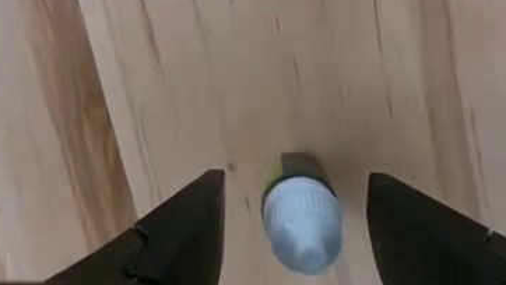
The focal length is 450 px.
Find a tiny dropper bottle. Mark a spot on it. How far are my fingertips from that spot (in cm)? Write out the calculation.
Where the fingertips would meet: at (305, 196), depth ≈ 11.0 cm
Tiny dropper bottle: at (302, 227), depth ≈ 9.3 cm
Forward = object depth − fingertip depth = 9.3 − 11.0 = -1.7 cm
Right of the fingertips ≈ -0.2 cm
Down from the fingertips ≈ 0.3 cm
Distance = √(forward² + right² + down²) = √((-1.7)² + (-0.2)² + 0.3²) = 1.7 cm
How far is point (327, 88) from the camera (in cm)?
12.7
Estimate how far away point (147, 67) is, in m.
0.126
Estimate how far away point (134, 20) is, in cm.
12.4
